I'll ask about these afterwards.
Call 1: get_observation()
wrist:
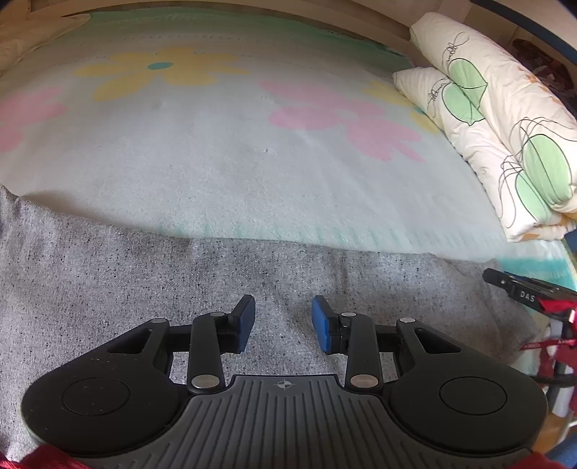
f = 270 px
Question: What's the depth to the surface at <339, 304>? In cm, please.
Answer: 22

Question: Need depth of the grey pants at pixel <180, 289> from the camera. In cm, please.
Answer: 18

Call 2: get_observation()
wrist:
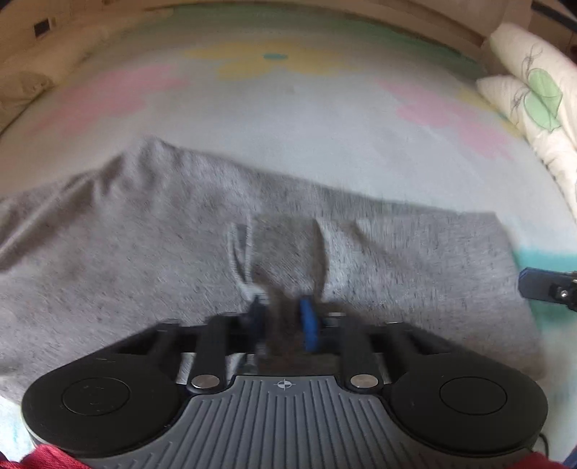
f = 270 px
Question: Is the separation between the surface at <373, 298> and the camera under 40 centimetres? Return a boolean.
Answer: true

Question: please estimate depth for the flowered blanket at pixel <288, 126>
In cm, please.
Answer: 29

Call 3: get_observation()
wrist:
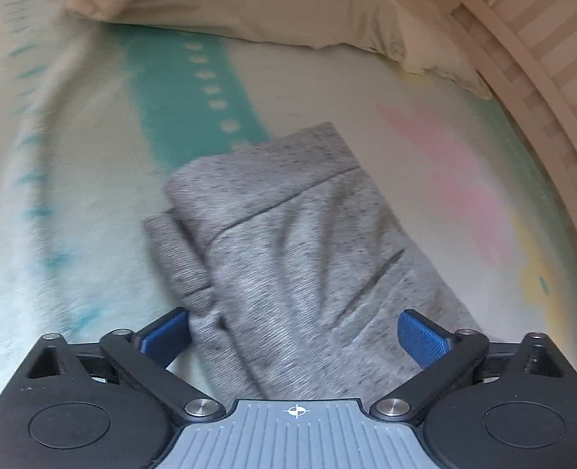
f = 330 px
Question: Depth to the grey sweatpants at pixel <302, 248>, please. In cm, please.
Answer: 16

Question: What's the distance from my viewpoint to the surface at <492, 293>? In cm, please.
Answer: 33

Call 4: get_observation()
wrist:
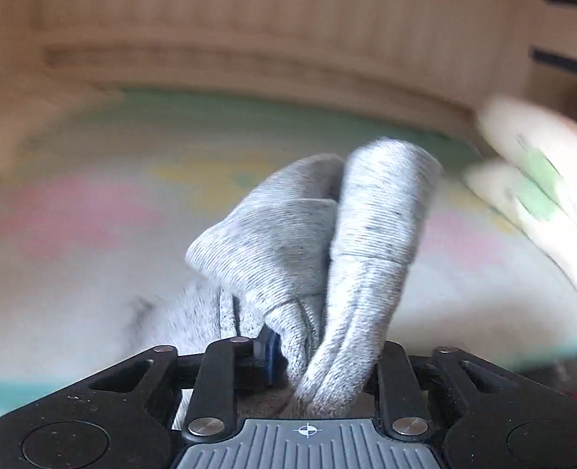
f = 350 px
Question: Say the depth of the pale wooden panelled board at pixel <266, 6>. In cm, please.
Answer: 94

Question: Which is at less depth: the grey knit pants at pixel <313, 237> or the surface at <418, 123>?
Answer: grey knit pants at pixel <313, 237>

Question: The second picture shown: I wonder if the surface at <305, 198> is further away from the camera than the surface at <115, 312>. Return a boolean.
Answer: true

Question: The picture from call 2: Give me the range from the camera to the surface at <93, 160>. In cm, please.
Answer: 24

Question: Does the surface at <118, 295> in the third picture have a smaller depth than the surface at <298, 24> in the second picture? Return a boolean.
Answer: true

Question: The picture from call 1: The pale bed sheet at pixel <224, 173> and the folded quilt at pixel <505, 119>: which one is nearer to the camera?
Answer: pale bed sheet

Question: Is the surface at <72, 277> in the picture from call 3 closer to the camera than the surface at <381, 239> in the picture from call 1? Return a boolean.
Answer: true

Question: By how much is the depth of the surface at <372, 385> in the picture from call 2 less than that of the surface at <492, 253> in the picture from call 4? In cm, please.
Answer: 50

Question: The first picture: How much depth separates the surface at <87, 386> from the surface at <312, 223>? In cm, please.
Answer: 21

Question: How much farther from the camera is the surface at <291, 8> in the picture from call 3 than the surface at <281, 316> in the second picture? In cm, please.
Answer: 14

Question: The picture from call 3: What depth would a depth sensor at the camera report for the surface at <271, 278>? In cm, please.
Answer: 15

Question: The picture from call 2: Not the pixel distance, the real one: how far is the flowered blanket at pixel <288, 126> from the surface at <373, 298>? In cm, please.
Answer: 22

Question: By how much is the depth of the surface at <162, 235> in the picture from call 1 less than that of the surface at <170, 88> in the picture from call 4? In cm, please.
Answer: 84

